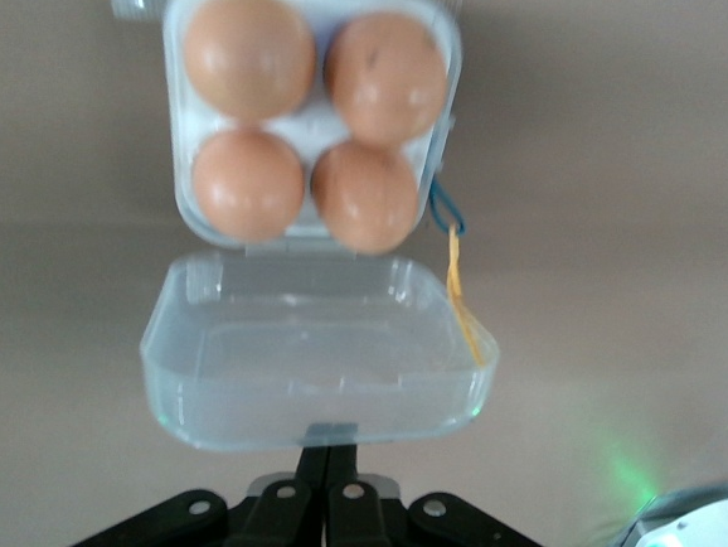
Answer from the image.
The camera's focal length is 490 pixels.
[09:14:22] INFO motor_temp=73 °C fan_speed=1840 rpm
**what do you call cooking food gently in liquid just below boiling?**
simmering

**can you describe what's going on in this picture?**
an open plastic container holds four brown eggs, with its clear lid folded out toward a black gripper. a blue loop and a yellow strip hang off the right side of the container. there's also a green glow on the surface at the lower right.

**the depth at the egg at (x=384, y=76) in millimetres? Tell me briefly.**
Close to 165 mm.

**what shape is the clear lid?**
a rectangle with rounded corners

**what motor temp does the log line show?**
73 °C

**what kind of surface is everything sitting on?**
a plain brownish-grey surface

